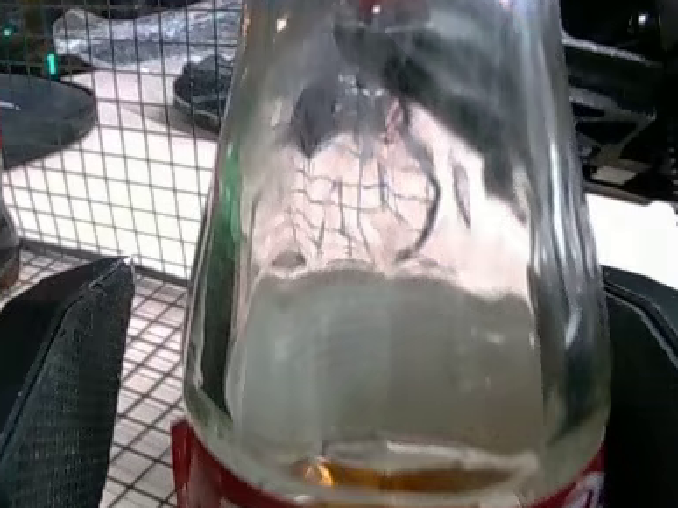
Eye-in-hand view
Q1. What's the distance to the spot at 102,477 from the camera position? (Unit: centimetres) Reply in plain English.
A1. 8.3 cm or so.

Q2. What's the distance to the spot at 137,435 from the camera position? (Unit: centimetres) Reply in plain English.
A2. 21.7 cm or so.

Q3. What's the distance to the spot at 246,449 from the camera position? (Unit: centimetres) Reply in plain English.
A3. 6.5 cm or so.

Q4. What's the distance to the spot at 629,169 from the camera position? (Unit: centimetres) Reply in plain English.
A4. 16.2 cm or so.

